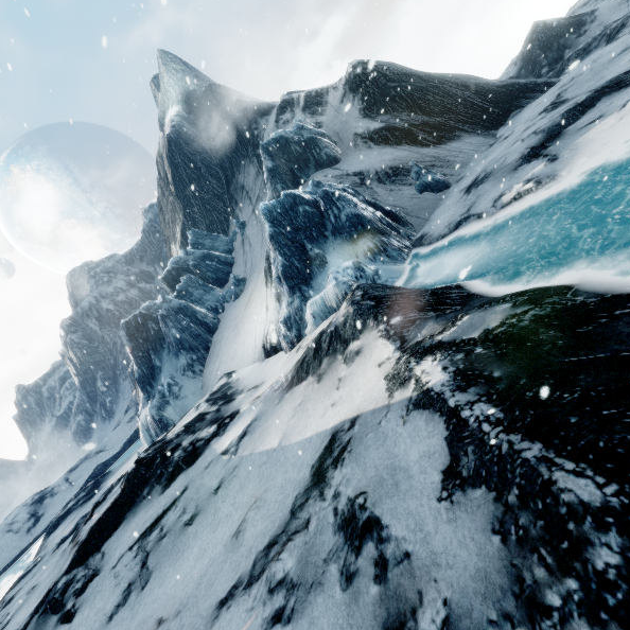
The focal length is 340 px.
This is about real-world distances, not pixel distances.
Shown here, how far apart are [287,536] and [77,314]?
7631 centimetres

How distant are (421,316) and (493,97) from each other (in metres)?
22.6

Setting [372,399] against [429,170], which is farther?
[429,170]

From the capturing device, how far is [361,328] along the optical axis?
25.2 feet

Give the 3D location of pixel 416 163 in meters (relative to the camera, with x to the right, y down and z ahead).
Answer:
(5.54, -8.29, 18.28)

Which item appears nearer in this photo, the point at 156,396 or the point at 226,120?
the point at 156,396

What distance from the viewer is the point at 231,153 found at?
3667cm

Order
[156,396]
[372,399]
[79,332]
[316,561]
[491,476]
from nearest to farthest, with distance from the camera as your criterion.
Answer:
[491,476] < [316,561] < [372,399] < [156,396] < [79,332]

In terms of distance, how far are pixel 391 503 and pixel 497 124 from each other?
78.1 ft

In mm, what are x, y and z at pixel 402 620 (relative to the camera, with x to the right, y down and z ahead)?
(645, 2246, 2530)

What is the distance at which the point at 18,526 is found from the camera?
105 feet

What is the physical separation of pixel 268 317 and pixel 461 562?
15555 mm

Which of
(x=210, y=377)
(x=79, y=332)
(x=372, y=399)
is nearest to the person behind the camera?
(x=372, y=399)

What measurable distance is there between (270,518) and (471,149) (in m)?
20.0

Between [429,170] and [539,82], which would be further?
[539,82]

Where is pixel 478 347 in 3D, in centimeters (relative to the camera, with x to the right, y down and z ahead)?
(202, 39, 415)

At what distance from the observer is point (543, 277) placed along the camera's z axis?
604 centimetres

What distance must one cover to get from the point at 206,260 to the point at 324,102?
1700cm

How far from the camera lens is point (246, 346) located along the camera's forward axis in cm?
1898

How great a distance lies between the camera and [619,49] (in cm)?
1412

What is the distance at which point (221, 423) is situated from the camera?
10961mm

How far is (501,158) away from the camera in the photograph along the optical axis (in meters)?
12.7

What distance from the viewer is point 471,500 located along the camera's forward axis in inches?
105
